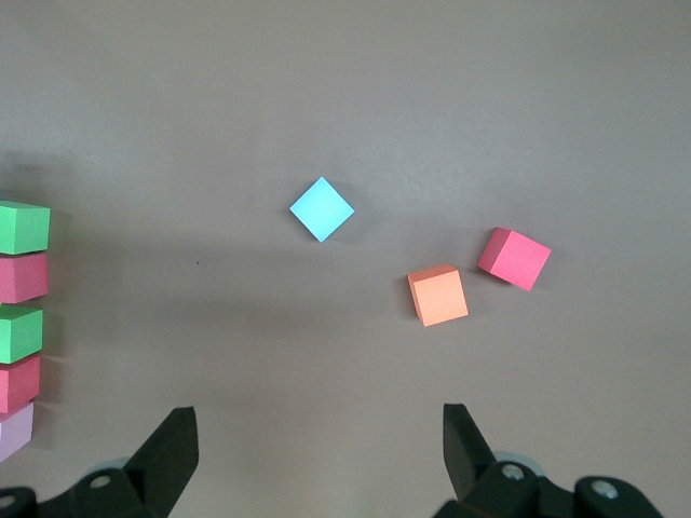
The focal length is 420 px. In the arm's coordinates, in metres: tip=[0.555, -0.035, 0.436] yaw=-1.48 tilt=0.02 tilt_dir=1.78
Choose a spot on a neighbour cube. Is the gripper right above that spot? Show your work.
Neighbour cube: pixel (435, 286)
Where the gripper would land: (342, 266)
Error right in the image ~ 0.122 m
Error up in the image ~ -0.020 m
Image right, in the arm's axes = (cos(yaw), sin(yaw)) = (cos(-1.48), sin(-1.48)) = (0.091, -0.996)
Image up, in the arm's axes = (-sin(yaw), cos(yaw)) = (0.996, 0.091)
Move = error right * image right + error up * image up = 0.122 * (0.091, -0.996) + (-0.020) * (0.996, 0.091) = (-0.009, -0.123) m
Target = tip + move = (0.555, -0.035) + (-0.009, -0.123) = (0.546, -0.158) m
Length of the move = sqrt((-0.009)**2 + (-0.123)**2) = 0.123 m
Lined up (within 0.02 m)? 0.123 >= 0.02, so no
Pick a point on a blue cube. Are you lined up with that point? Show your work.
Blue cube: pixel (322, 210)
Where the gripper would land: (342, 266)
Error right in the image ~ -0.024 m
Error up in the image ~ 0.079 m
Image right, in the arm's axes = (cos(yaw), sin(yaw)) = (cos(-1.48), sin(-1.48)) = (0.091, -0.996)
Image up, in the arm's axes = (-sin(yaw), cos(yaw)) = (0.996, 0.091)
Move = error right * image right + error up * image up = -0.024 * (0.091, -0.996) + 0.079 * (0.996, 0.091) = (0.076, 0.031) m
Target = tip + move = (0.555, -0.035) + (0.076, 0.031) = (0.631, -0.004) m
Length of the move = sqrt(0.076**2 + 0.031**2) = 0.082 m
Lined up (within 0.02 m)? 0.082 >= 0.02, so no
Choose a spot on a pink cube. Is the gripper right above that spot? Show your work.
Pink cube: pixel (512, 256)
Where the gripper would land: (342, 266)
Error right in the image ~ 0.223 m
Error up in the image ~ 0.018 m
Image right, in the arm's axes = (cos(yaw), sin(yaw)) = (cos(-1.48), sin(-1.48)) = (0.091, -0.996)
Image up, in the arm's axes = (-sin(yaw), cos(yaw)) = (0.996, 0.091)
Move = error right * image right + error up * image up = 0.223 * (0.091, -0.996) + 0.018 * (0.996, 0.091) = (0.038, -0.220) m
Target = tip + move = (0.555, -0.035) + (0.038, -0.220) = (0.593, -0.255) m
Length of the move = sqrt(0.038**2 + (-0.220)**2) = 0.223 m
Lined up (within 0.02 m)? 0.223 >= 0.02, so no
